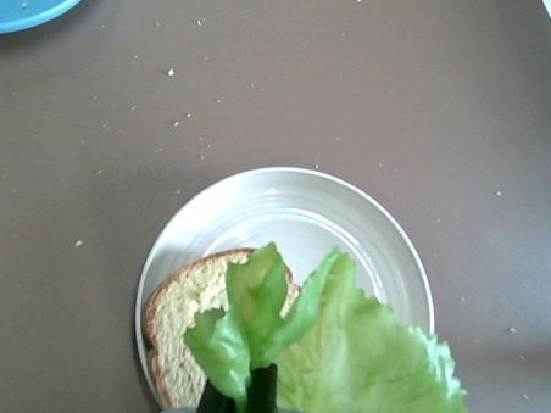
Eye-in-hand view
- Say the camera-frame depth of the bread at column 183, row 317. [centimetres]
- 27.6 centimetres.
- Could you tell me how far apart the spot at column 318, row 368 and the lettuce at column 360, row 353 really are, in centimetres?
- 1.4 centimetres.
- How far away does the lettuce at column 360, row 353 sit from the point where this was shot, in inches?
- 5.9 inches.
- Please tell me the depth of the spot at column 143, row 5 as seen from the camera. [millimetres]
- 379 millimetres.
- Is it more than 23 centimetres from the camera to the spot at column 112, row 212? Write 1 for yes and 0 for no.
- 1
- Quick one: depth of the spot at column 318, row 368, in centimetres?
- 14.8 centimetres.
